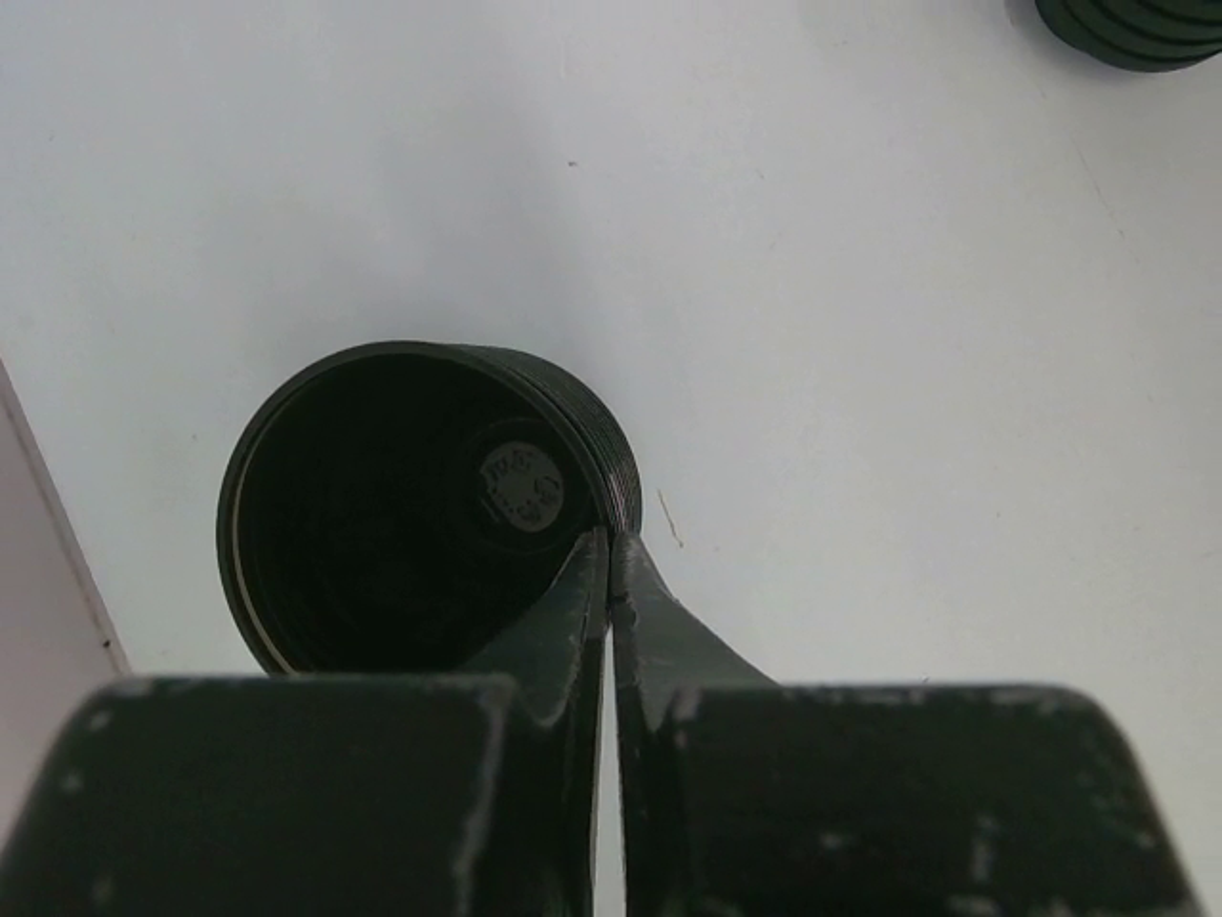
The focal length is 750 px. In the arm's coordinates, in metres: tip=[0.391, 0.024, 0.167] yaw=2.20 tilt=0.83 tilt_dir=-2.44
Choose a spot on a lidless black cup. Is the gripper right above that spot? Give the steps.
Lidless black cup: at (413, 488)
Spot straight below the gripper: (642, 489)
Offset right in the image ≈ -0.067 m
Offset up in the image ≈ 0.007 m
Image right, in the arm's axes = (cos(yaw), sin(yaw)) = (cos(2.20), sin(2.20)) = (-0.589, 0.808)
Image up, in the arm's axes = (-sin(yaw), cos(yaw)) = (-0.808, -0.589)
Move = offset right * image right + offset up * image up = -0.067 * (-0.589, 0.808) + 0.007 * (-0.808, -0.589) = (0.034, -0.058) m
New position = tip + move = (0.391, 0.024) + (0.034, -0.058) = (0.425, -0.034) m
Distance to move = sqrt(0.034^2 + (-0.058)^2) = 0.067 m
Lined up (within 0.02 m)? 0.067 >= 0.02, so no
